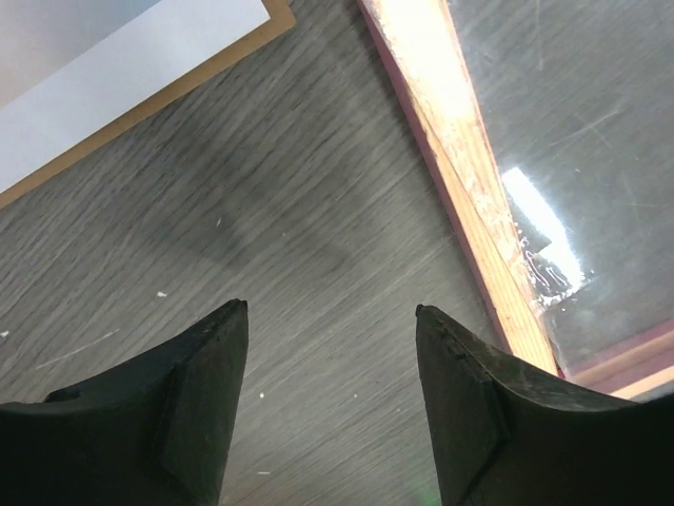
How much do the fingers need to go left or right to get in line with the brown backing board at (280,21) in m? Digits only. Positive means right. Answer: -0.01
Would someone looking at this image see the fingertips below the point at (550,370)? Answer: no
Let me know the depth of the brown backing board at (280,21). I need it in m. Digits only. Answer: 0.11
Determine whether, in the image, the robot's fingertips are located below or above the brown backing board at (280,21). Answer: below
